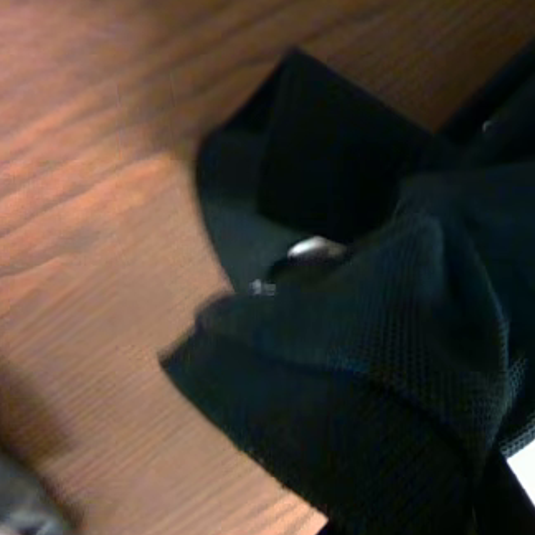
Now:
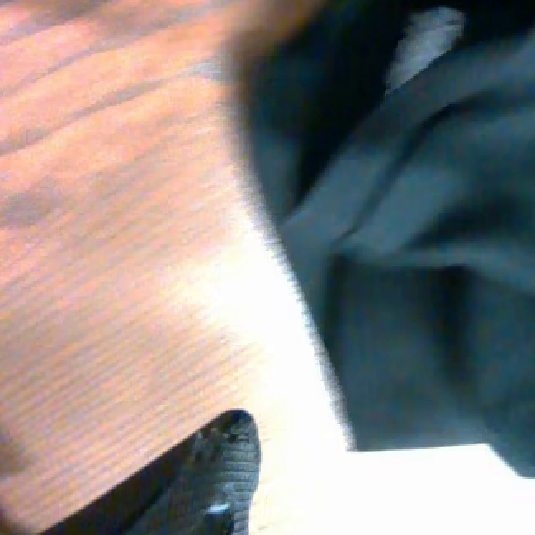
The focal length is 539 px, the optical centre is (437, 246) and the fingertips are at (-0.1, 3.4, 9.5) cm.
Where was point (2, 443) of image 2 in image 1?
[58, 426]
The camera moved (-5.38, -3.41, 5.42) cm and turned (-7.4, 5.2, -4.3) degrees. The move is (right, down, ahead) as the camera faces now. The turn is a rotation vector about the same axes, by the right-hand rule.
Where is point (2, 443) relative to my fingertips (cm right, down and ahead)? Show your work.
In image 1: (58, 426)
Lens distortion: small
With the camera's turn undone = (58, 426) rotated by (7.4, -5.2, 4.3) degrees = (-17, 330)
Disparity in y = 330 - 443 = -113 px
Pixels from centre = 330 - 246 = 84 px
Depth = (focal length · move down - pixels from centre · move ahead) / disparity = (539 · (-3.41) - 84 · 5.42) / (-113) = (-1837.99 - 455.28) / (-113) = -2293.27 / (-113) = 20.3 cm
Right of the camera ≈ -16.6 cm
Down from the camera ≈ 7.6 cm
From the fingertips = (right, down, depth) - fingertips = (-16.6, 7.6, 20.3) - (-0.1, 3.4, 9.5) = (-16.5, 4.2, 10.8) cm
Between the fingers? no
